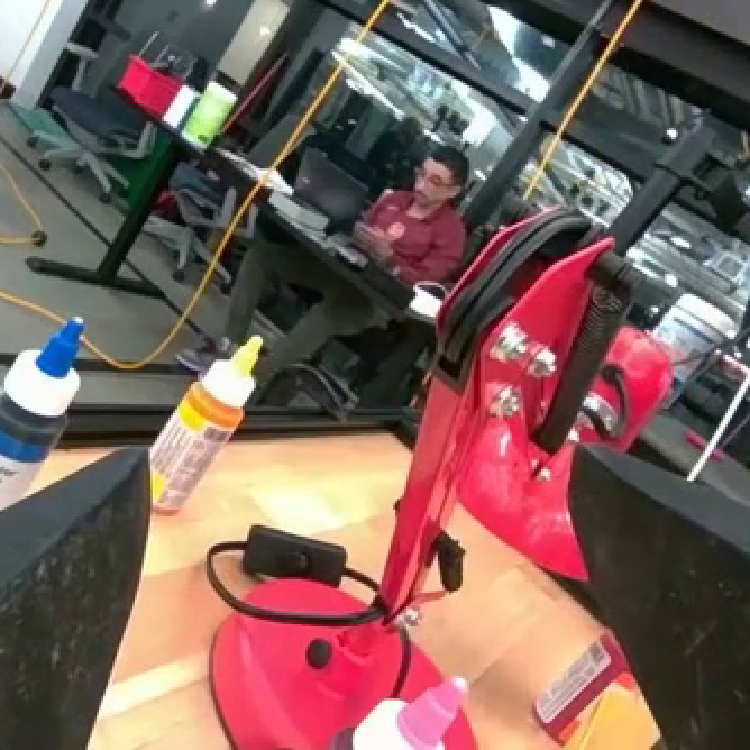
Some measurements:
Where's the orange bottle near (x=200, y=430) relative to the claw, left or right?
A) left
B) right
A)
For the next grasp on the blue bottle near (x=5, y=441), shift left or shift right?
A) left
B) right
A)
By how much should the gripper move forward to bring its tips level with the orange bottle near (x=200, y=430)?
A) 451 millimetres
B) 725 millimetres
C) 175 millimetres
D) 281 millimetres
D)
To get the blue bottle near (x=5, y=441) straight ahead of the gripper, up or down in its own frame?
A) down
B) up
A)
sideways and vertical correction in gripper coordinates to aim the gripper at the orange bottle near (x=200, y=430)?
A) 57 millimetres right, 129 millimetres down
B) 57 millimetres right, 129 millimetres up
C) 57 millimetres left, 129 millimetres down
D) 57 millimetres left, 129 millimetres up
C)
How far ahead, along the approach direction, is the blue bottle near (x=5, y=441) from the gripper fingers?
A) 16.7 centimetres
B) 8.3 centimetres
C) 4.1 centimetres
A)
